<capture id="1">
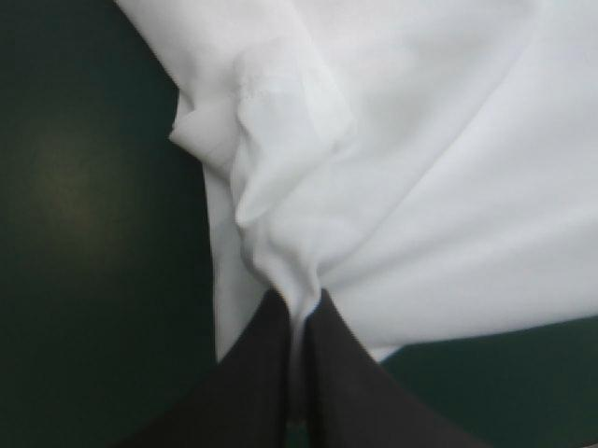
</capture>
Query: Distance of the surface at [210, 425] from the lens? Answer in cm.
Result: 6.3
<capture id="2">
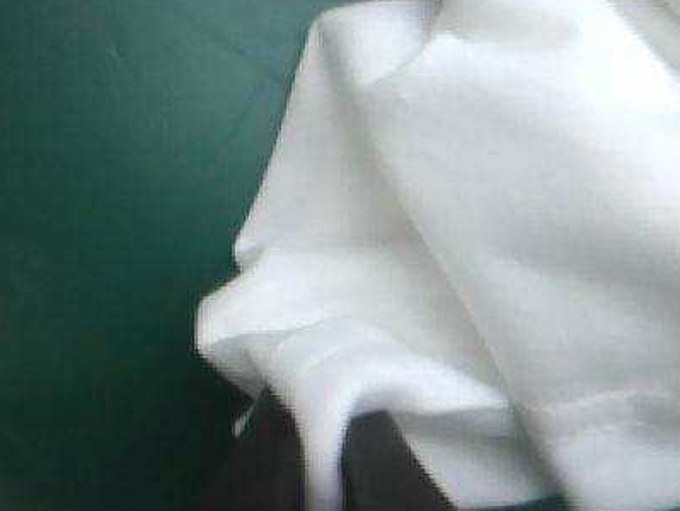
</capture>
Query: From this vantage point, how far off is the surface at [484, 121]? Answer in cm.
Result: 12.5
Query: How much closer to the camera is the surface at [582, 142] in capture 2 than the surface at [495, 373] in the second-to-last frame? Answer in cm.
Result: 8.1
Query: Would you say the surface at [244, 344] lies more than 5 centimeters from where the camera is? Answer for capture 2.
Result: yes
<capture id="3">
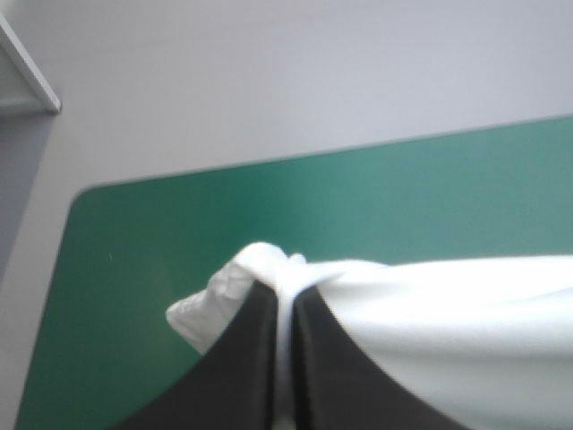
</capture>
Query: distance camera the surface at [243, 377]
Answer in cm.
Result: 7.2
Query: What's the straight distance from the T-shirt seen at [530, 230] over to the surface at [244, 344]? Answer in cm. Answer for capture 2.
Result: 4.6
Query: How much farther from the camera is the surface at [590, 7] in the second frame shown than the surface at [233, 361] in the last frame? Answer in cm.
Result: 5.0
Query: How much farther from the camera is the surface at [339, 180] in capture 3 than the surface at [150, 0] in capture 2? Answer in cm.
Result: 47.8
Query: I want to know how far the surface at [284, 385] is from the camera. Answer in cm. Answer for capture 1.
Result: 9.4
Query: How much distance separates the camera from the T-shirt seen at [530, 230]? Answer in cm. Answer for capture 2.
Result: 12.5
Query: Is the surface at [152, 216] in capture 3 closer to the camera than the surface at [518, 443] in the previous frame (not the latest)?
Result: no
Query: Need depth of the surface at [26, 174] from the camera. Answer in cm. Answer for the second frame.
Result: 13.5
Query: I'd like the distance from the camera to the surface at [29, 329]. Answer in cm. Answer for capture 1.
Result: 18.4
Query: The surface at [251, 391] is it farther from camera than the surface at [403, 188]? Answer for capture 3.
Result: no
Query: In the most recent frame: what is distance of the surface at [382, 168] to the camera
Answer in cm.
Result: 61.6
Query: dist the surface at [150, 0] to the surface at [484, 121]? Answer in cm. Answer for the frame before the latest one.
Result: 5.9
